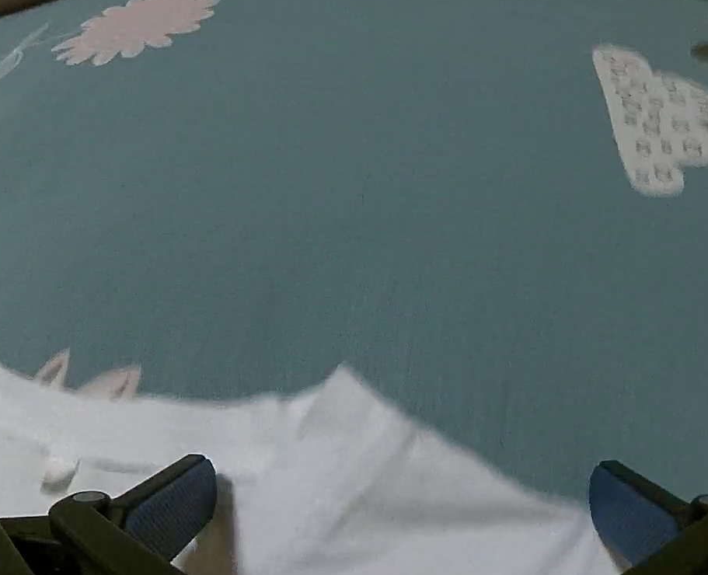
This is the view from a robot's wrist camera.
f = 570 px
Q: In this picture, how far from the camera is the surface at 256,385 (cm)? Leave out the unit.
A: 17.5
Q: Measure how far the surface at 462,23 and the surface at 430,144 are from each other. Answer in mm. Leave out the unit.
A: 135
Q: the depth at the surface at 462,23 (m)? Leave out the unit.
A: 0.328
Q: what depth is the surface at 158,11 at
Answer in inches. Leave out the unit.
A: 16.9
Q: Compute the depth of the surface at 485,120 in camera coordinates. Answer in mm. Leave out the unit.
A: 255
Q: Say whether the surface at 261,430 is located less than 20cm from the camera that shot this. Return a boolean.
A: True
